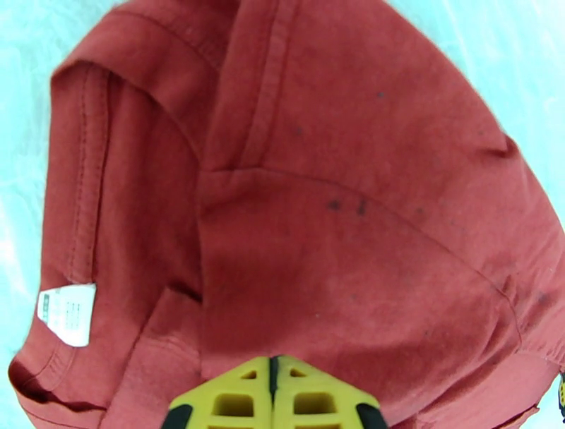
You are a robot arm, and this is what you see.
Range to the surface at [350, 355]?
Around 0.114m.
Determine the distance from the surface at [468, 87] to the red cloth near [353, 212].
Around 0.075m.
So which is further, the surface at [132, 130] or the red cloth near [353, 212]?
The red cloth near [353, 212].
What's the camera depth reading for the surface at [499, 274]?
Around 0.118m.
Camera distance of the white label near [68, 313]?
Around 0.082m.
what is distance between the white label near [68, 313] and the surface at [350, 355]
Around 0.114m.
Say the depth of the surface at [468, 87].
Around 0.092m.
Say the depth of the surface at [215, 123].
Around 0.086m.
